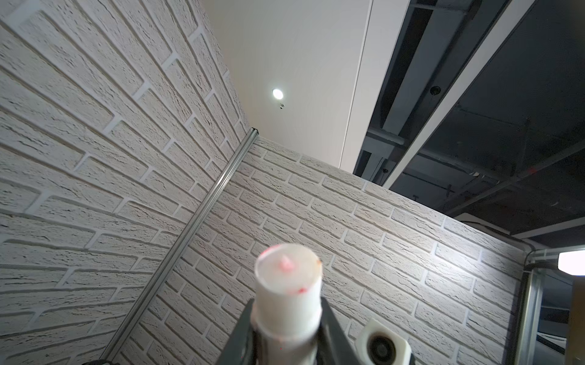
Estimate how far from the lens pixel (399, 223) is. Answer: Close to 65.9 centimetres.
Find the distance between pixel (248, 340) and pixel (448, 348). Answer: Roughly 73.1 centimetres.
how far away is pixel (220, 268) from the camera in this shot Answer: Its depth is about 68.6 centimetres.
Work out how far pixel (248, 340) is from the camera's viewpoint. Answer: Looks like 6.4 centimetres.
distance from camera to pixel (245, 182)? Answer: 79.4 centimetres or so.
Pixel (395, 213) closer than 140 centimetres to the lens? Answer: Yes.
